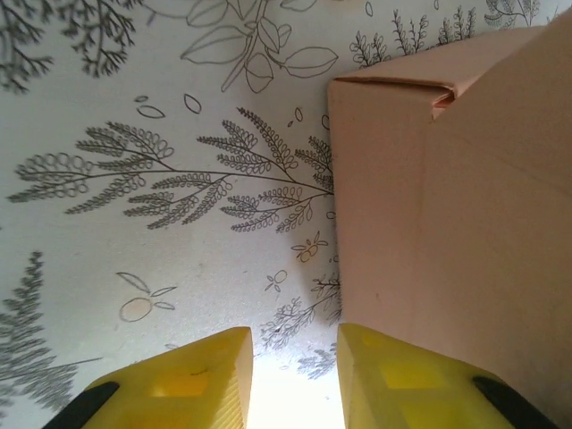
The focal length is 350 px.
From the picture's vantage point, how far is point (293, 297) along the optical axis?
14.1cm

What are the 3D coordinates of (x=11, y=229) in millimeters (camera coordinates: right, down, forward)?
(-57, 3, 71)

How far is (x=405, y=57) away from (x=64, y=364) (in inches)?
5.53

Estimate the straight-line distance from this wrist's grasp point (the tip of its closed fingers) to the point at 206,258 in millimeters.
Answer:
36

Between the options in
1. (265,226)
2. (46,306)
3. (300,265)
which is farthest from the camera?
(300,265)

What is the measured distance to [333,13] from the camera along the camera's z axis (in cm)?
10.1

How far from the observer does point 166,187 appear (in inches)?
3.50

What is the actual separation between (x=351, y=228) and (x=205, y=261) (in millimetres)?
53

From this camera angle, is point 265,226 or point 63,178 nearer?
point 63,178

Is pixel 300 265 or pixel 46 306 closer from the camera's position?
pixel 46 306

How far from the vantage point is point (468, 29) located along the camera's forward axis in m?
0.15

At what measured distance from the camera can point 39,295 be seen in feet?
0.26

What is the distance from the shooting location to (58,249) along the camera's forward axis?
78mm

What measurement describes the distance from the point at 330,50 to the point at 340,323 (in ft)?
0.41

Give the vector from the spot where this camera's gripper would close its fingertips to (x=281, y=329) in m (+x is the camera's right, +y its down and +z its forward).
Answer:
(-0.005, 0.013, 0.051)

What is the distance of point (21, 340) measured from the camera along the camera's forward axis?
3.17 inches

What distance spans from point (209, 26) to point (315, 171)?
0.187 ft

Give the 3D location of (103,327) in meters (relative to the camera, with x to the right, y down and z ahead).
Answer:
(-0.050, 0.030, 0.093)

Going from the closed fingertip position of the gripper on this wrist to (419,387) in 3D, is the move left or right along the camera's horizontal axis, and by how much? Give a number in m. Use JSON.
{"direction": "right", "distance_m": 0.025}

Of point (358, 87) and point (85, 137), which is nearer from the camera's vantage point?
point (85, 137)

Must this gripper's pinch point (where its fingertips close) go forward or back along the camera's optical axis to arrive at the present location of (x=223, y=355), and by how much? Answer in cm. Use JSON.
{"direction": "back", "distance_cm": 1.9}

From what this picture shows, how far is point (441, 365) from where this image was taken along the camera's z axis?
0.223ft

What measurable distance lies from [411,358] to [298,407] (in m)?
0.13

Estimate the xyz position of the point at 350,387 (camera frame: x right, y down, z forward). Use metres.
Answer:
(0.013, 0.037, 0.075)

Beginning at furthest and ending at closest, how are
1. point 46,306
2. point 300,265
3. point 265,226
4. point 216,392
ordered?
point 300,265
point 265,226
point 46,306
point 216,392

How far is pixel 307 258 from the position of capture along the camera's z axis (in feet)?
0.45

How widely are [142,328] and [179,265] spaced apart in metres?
0.02
